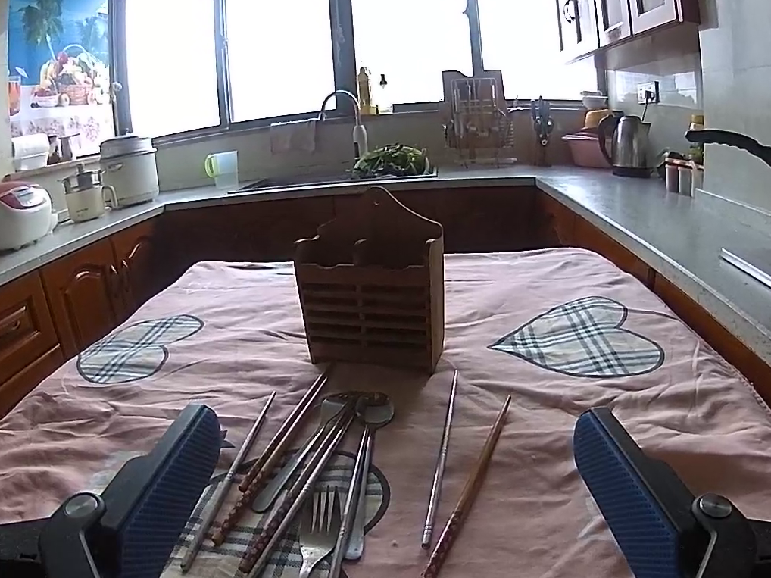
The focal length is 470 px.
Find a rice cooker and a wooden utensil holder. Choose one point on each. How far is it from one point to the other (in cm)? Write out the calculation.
Rice cooker: at (7, 214), depth ≈ 104.9 cm
Wooden utensil holder: at (369, 276), depth ≈ 46.4 cm
Gap in the image plane ≈ 116.8 cm
Depth gap = 104.9 − 46.4 = 58.5 cm
Total distance = √(gap in the image plane² + depth gap²) = √(116.8² + 58.5²) = 130.6 cm
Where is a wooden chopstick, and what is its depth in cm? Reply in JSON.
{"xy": [453, 526], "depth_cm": 27.4}
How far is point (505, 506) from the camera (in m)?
0.291
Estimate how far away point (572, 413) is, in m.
0.381
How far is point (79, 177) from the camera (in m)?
1.472
